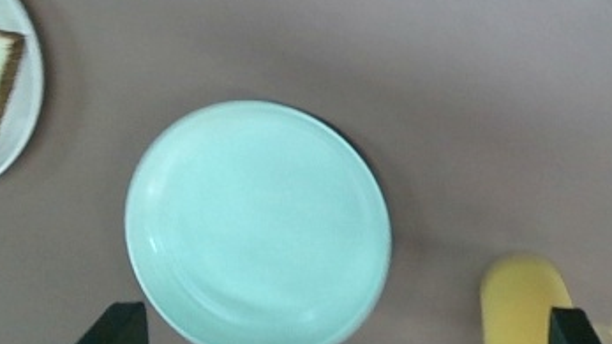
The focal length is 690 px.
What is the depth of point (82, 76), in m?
0.525
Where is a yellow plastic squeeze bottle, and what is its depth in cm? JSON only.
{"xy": [522, 284], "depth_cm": 46.9}
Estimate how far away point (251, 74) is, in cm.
51.2
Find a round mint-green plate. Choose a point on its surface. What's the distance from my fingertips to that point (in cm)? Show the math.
Where the fingertips would meet: pixel (354, 323), depth ≈ 16.4 cm
Round mint-green plate: pixel (256, 214), depth ≈ 51.6 cm
Ahead = object depth - fingertip depth = 51.6 - 16.4 = 35.2 cm
Right of the fingertips ≈ -9.7 cm
Down from the fingertips ≈ 4.5 cm
Distance = √(ahead² + right² + down²) = √(35.2² + (-9.7)² + 4.5²) = 36.8 cm
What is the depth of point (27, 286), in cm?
55.0
